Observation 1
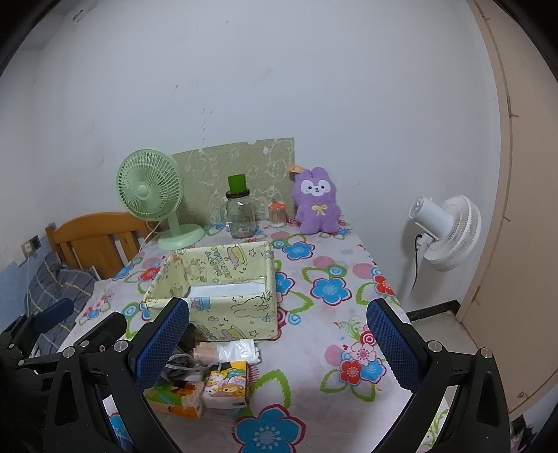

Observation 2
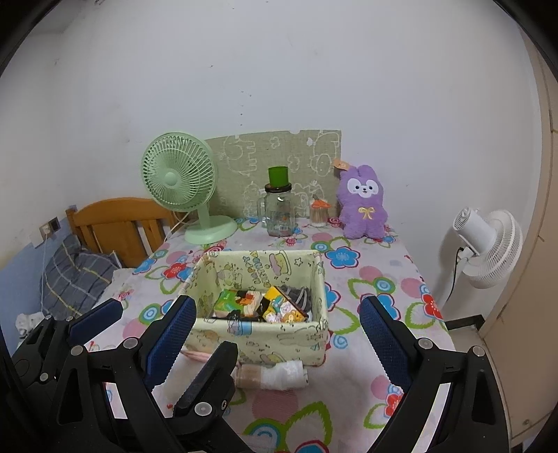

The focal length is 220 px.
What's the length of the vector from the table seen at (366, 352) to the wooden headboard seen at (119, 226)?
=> Approx. 42.0 inches.
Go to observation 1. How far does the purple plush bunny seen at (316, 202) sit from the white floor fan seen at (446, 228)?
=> Approx. 18.4 inches.
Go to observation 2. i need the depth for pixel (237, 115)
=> Approx. 22.8 inches.
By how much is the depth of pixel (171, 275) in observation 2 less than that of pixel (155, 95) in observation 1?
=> 3.5 inches.
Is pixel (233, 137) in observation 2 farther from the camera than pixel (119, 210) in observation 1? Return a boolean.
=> False
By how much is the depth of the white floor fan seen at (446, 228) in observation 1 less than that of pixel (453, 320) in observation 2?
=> 12.4 inches.
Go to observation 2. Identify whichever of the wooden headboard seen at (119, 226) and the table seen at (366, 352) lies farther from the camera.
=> The wooden headboard.
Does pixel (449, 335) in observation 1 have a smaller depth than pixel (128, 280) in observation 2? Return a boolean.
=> False
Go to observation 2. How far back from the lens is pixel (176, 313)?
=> Approx. 3.5 inches.
